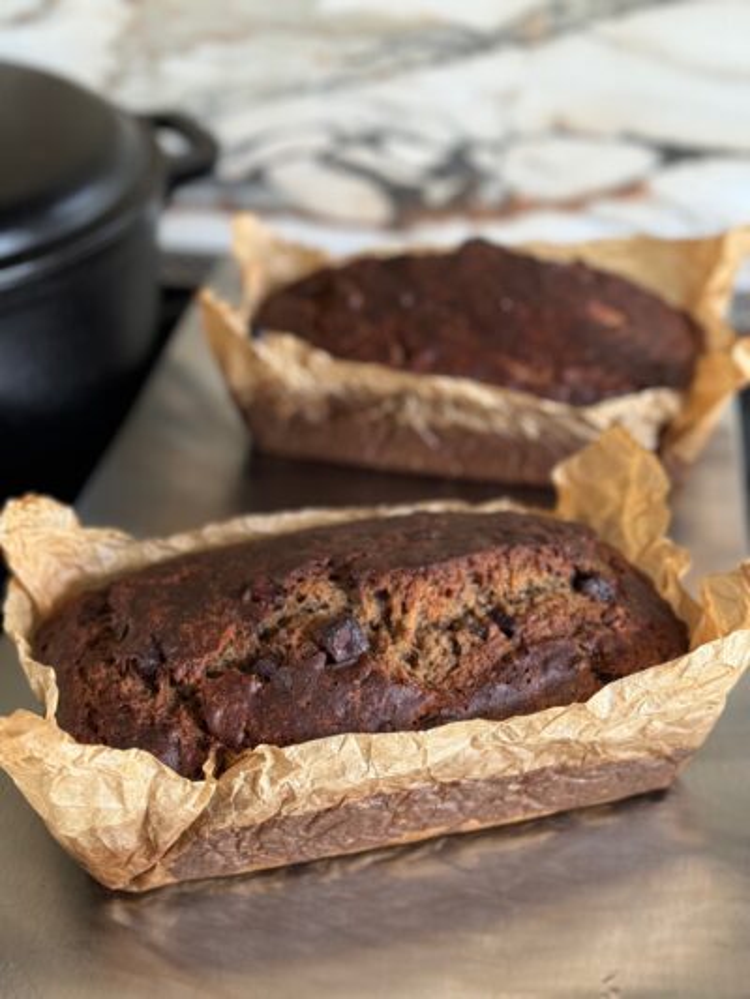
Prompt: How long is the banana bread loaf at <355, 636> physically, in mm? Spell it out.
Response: Two hundred thirty-six millimetres

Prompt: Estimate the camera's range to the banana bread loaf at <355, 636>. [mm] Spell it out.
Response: Eight hundred eighty-eight millimetres

